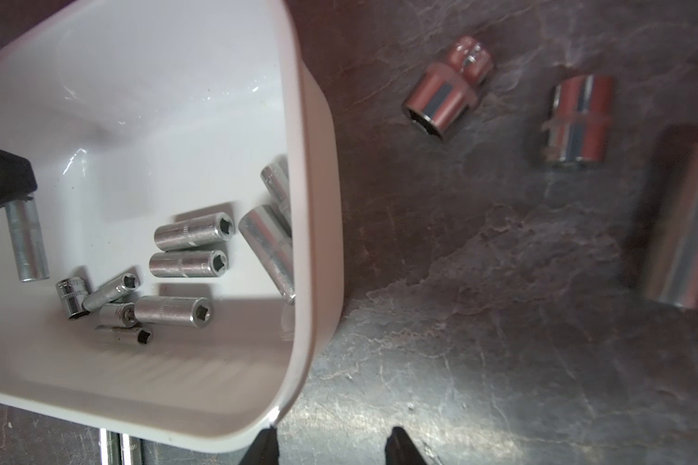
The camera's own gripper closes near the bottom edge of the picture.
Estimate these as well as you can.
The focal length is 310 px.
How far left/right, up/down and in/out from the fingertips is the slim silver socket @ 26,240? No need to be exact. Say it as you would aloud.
left: sixteen centimetres, up: three centimetres and forward: nine centimetres

